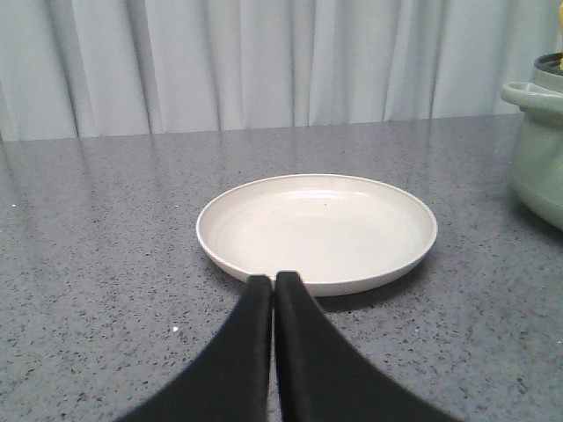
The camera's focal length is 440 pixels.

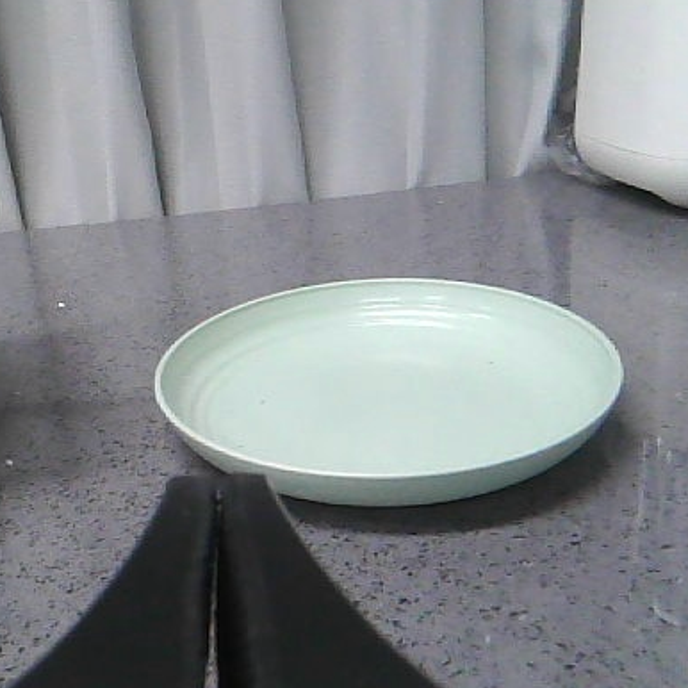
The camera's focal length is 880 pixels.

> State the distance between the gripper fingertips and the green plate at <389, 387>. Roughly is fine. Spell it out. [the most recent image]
thirty-one centimetres
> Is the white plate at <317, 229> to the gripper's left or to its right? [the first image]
right
